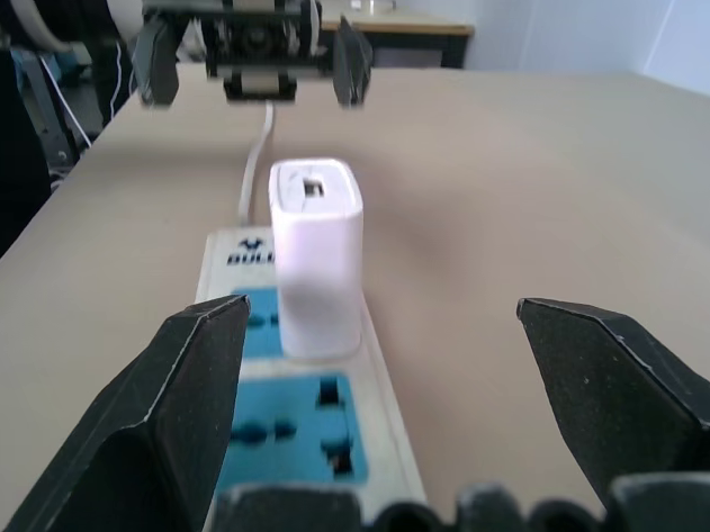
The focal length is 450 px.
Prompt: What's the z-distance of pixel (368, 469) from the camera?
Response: 11.0 centimetres

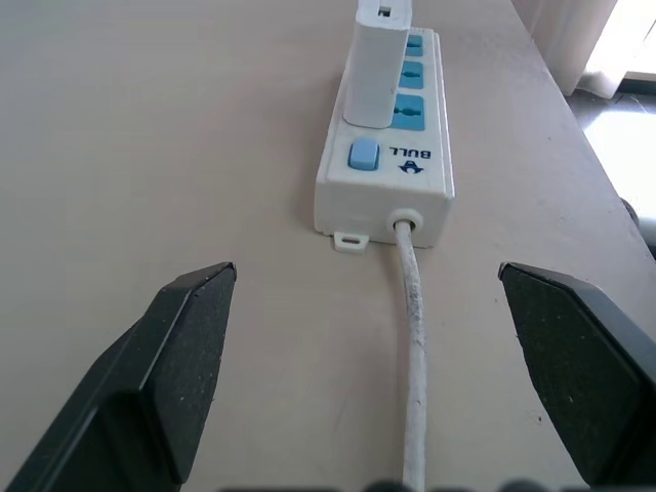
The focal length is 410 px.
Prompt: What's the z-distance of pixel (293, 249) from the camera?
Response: 18.3 centimetres

